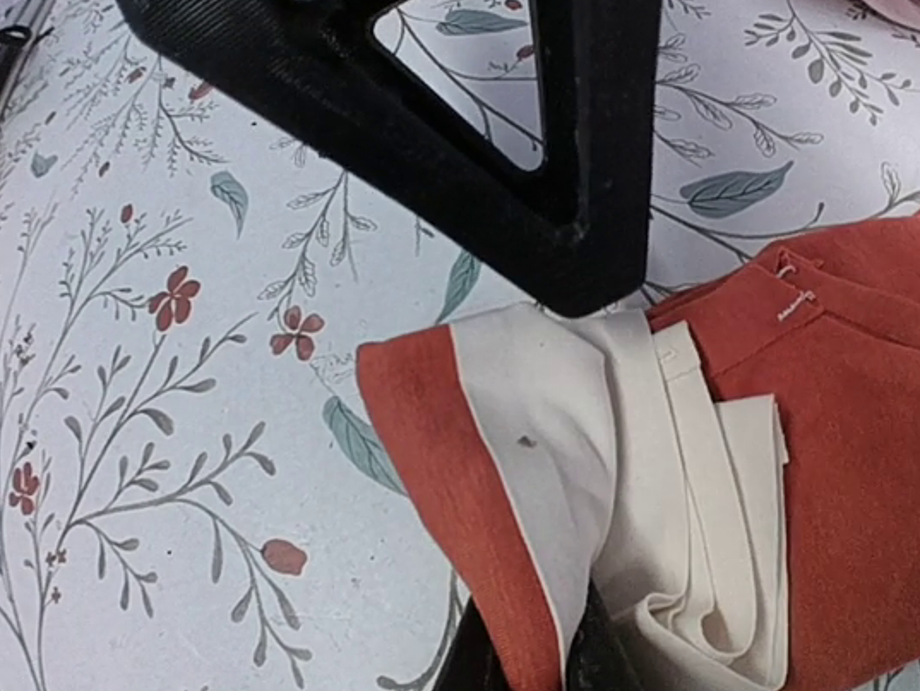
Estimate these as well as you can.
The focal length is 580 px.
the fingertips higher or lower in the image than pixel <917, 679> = higher
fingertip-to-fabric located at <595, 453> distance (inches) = 1
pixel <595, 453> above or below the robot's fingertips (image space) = above
